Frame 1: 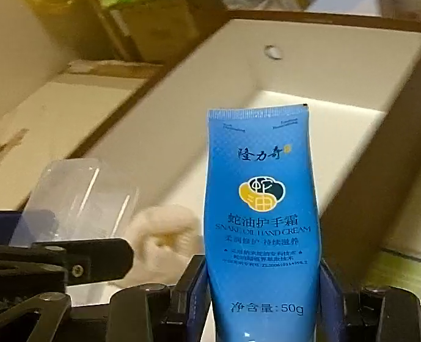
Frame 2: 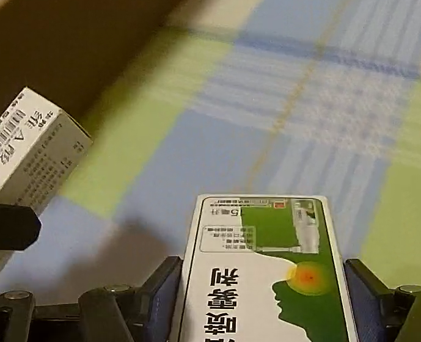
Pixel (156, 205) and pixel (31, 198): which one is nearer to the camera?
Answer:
Pixel (31, 198).
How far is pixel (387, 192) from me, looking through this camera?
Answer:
Approximately 24.2 centimeters.
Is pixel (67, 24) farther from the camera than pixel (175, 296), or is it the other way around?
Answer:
Pixel (67, 24).
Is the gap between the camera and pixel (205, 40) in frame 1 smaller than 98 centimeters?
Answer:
Yes.
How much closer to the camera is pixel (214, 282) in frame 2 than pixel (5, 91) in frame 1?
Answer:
143.9 centimeters.
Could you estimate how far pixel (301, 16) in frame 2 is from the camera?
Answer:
Approximately 34.6 centimeters.
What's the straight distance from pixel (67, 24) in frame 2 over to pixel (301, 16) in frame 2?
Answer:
Approximately 18.1 centimeters.
